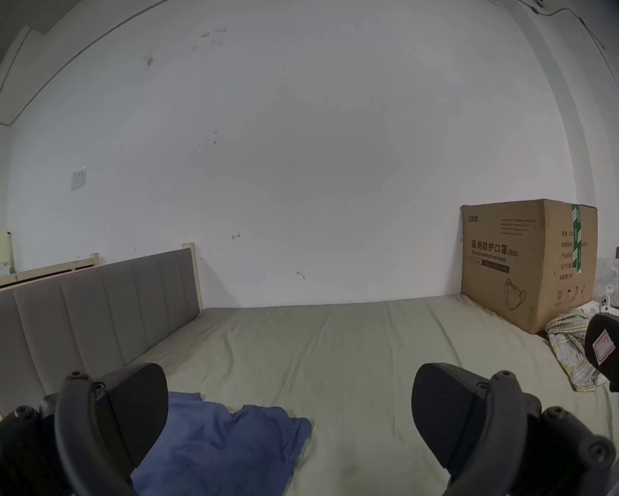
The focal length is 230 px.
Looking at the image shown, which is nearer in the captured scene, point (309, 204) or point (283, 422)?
point (283, 422)

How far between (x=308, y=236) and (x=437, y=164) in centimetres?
82.3

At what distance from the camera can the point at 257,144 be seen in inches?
45.60

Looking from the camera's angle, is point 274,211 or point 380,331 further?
point 274,211

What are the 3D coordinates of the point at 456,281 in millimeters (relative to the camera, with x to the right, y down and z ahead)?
(861, 181, 1195)

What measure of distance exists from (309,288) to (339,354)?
545 mm

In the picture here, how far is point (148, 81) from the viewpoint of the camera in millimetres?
1117

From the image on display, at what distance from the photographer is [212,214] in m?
1.203

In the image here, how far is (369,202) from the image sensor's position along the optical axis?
117.3cm

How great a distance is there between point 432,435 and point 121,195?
178.3 centimetres

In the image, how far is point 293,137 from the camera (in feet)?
3.769

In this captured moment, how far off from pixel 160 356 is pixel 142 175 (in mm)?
1134

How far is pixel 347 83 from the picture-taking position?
3.607 ft

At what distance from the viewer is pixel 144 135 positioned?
1.162 m

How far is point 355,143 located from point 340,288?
75.9cm

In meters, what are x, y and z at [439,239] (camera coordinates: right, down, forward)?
(0.718, -0.051, 1.178)

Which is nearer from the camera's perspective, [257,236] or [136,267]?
[136,267]

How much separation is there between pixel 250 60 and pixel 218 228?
1044mm

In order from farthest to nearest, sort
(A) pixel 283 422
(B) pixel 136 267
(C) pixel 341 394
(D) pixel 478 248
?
(D) pixel 478 248
(B) pixel 136 267
(C) pixel 341 394
(A) pixel 283 422

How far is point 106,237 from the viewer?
124.1cm

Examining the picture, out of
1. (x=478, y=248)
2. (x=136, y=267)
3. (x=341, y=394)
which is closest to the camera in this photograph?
(x=341, y=394)

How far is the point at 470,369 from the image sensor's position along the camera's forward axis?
50.9 cm

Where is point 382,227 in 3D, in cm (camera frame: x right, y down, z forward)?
(37.9, -10.8, 118.4)
